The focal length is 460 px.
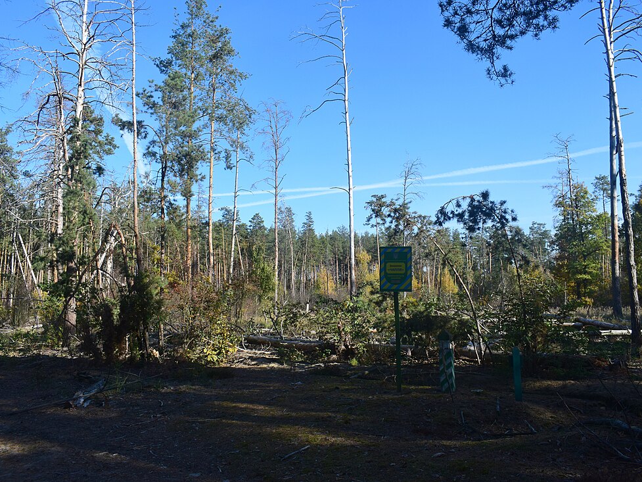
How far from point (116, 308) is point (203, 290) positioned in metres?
2.42

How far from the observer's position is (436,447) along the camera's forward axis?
5.33 m

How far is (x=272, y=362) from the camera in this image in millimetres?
13405

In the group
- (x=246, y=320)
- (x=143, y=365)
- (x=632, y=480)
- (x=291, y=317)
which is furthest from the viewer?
(x=246, y=320)

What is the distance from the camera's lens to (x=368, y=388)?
925cm

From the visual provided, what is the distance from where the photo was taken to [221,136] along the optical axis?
95.8ft

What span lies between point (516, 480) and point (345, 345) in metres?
8.95

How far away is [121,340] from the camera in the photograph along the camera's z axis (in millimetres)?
12176

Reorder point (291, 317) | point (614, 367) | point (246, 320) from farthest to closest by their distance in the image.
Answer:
point (246, 320), point (291, 317), point (614, 367)

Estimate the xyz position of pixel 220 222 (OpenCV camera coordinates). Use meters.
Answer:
(-11.07, -2.02, 50.48)

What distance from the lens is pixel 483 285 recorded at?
39.2 feet

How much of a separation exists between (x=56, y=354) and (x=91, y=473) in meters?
11.1

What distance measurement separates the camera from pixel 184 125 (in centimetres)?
2599

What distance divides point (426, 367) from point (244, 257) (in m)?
53.2

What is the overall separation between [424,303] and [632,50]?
9.66m

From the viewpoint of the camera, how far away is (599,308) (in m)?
26.0

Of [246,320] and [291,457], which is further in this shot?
[246,320]

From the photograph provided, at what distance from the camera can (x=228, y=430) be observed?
266 inches

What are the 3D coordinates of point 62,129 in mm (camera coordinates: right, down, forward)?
(-9712, -4201, 17352)

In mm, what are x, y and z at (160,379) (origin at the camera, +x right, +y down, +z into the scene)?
(-3749, 3218, 10700)

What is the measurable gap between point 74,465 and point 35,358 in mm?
9864

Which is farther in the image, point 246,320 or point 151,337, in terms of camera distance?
point 246,320

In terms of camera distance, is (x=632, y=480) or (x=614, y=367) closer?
(x=632, y=480)
